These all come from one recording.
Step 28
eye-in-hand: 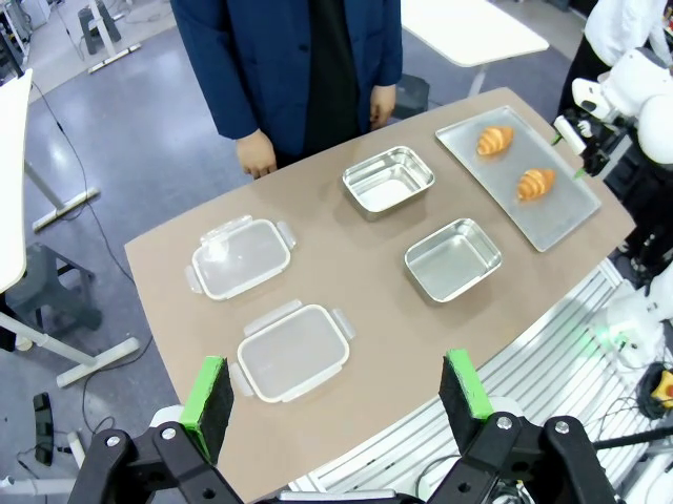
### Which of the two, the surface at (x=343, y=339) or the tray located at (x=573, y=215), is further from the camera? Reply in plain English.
Farther: the tray located at (x=573, y=215)

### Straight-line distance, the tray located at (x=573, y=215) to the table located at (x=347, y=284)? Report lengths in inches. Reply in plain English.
Somewhere around 24.1 in.

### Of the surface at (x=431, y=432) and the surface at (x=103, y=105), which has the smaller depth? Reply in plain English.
I'd say the surface at (x=431, y=432).

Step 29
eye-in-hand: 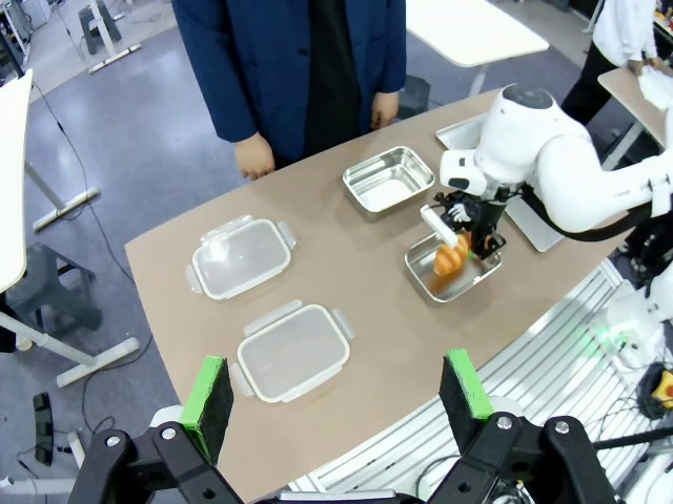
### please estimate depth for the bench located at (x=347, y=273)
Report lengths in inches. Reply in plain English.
Roughly 29.8 in from the viewpoint.

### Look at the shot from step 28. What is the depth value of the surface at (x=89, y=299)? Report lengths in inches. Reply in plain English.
Close to 62.5 in.

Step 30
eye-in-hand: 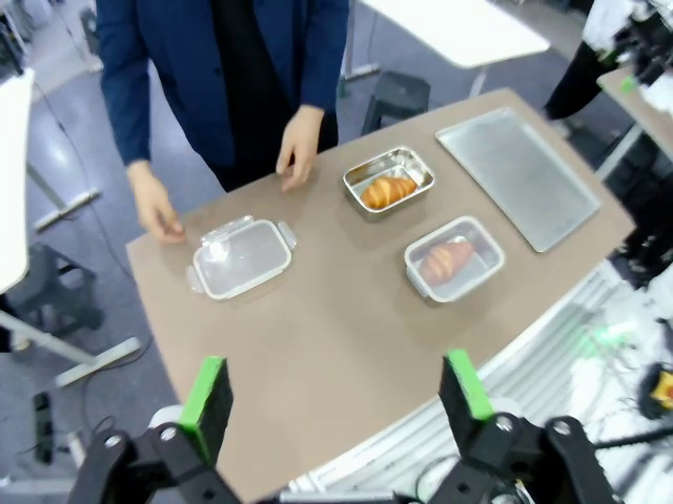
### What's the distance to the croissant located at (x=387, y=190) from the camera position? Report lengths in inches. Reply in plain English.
Its depth is about 31.5 in.

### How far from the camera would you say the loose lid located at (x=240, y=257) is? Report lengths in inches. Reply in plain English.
I'd estimate 29.9 in.

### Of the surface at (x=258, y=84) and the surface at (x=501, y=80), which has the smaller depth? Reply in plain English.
The surface at (x=258, y=84) is closer to the camera.

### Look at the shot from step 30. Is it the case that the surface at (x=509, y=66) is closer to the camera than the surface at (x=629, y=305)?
No.

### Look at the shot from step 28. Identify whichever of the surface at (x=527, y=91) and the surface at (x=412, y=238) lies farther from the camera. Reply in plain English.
My answer is the surface at (x=527, y=91).

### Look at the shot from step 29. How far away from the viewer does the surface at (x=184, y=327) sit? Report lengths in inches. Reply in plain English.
Depth: 27.3 in.

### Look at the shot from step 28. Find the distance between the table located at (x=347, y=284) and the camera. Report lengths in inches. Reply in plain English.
The camera is 29.3 in from the table located at (x=347, y=284).

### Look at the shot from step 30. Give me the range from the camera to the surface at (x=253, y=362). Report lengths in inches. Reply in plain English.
That's 26.4 in.

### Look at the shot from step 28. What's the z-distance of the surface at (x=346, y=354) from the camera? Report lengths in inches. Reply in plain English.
It's about 26.7 in away.

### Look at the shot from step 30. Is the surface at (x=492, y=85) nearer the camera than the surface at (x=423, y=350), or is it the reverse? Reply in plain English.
The nearer one is the surface at (x=423, y=350).

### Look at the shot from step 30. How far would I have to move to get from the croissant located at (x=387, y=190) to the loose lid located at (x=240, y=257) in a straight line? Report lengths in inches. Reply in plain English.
13.3 in

